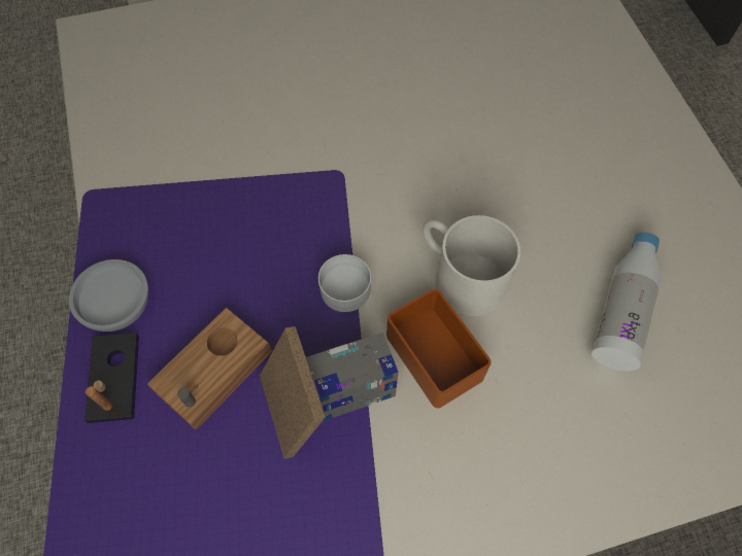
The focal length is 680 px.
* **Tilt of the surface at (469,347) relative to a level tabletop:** 90°
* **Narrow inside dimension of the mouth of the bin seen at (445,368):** 6.4 centimetres
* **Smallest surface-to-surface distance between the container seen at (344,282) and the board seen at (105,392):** 21.8 centimetres
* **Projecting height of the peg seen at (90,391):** 5.3 centimetres
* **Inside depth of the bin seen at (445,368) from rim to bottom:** 5.0 centimetres
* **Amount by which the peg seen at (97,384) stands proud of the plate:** 1.1 centimetres
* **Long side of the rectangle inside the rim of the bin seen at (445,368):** 10.3 centimetres
